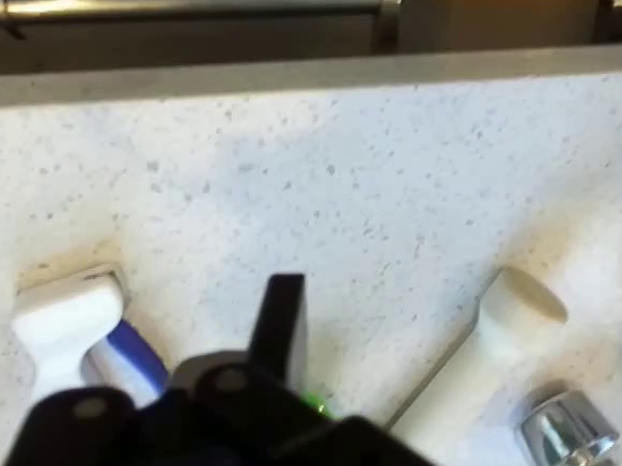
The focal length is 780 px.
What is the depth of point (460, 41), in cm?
42.0
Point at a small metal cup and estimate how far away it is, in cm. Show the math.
Location: (569, 434)
Edges: (517, 427), (616, 432)
Apparent size = √((616 - 517)² + (432 - 427)²) = 99 px
Actual size ≈ 5.2 cm
Depth = focal length × actual size / apparent size = 780 × 5.2 / 99 = 41.0 cm
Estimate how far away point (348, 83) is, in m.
0.328
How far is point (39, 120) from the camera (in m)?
0.299
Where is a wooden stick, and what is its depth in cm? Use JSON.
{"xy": [472, 366], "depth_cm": 38.4}
